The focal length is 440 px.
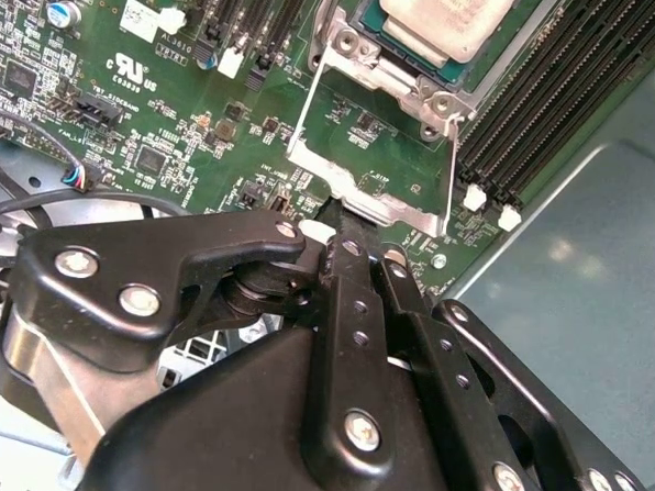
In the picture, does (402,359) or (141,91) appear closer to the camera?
(402,359)

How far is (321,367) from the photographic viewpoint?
2.89 inches

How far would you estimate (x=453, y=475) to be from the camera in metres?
0.07

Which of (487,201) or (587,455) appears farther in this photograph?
(487,201)

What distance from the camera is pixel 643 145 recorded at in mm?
169

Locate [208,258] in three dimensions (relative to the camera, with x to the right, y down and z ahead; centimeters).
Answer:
(-2.5, 0.3, 8.9)

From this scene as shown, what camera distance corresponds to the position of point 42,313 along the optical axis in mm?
63

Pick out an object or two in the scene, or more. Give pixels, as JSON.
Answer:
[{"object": "cpu cover", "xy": [390, 208]}]

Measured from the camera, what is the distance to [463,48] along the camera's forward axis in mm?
164

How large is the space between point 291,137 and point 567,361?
0.549 ft

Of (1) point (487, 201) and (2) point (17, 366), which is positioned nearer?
(2) point (17, 366)

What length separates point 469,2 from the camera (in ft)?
0.51

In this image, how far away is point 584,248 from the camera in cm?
17.4

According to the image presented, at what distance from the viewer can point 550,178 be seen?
8.01 inches

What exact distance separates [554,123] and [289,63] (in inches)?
4.53

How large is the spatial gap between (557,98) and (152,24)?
165 millimetres

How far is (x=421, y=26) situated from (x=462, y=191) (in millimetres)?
67

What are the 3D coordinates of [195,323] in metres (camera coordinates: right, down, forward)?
(-0.030, 0.018, 0.098)
